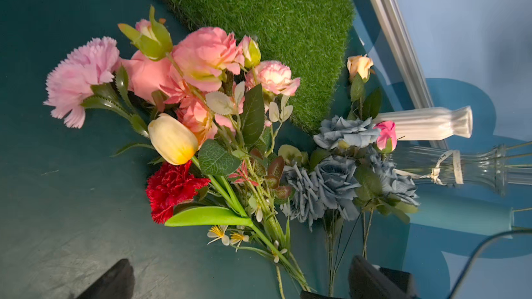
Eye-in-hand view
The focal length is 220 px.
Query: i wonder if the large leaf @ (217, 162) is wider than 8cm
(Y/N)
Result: N.
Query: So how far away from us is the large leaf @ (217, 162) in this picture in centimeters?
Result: Approx. 17.6cm.
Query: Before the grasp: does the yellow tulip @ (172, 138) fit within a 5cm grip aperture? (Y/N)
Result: Y.
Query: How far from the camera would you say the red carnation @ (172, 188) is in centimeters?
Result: Approx. 19.5cm.
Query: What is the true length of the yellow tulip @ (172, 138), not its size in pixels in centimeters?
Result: Approx. 4.2cm.
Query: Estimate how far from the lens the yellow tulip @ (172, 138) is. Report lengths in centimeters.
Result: Approx. 17.5cm.
